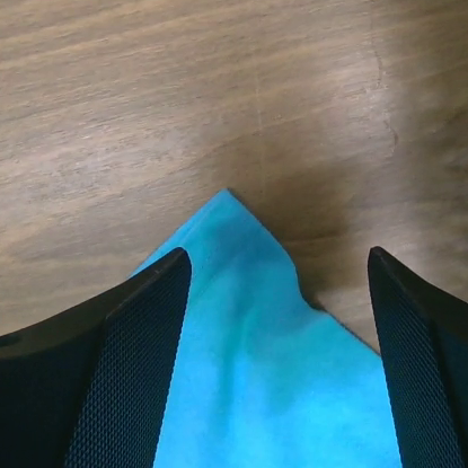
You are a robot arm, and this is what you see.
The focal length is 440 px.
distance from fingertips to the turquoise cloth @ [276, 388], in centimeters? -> Roughly 6.9 centimeters
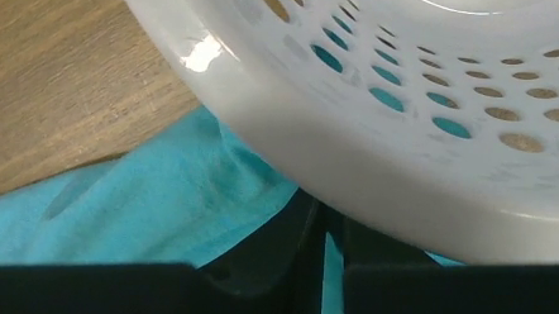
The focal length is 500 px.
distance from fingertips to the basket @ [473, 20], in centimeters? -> Roughly 6.1 centimeters
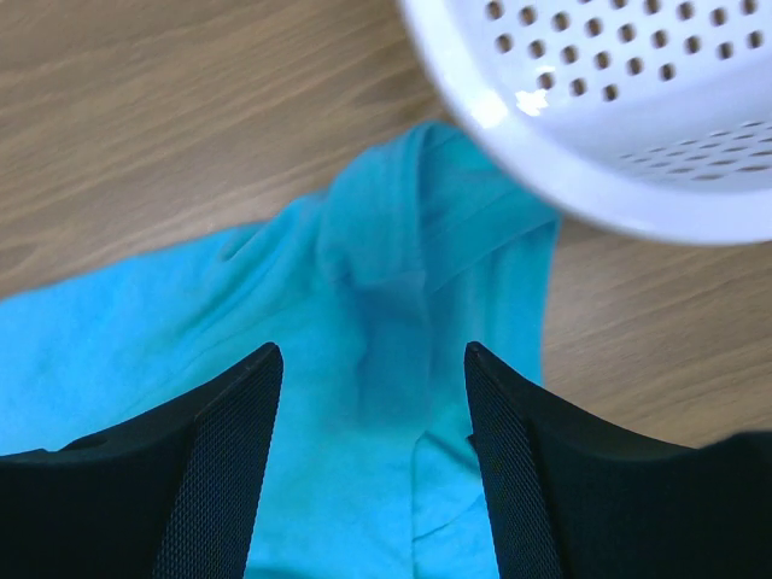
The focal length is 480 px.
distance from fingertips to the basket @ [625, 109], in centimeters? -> Roughly 13.2 centimeters
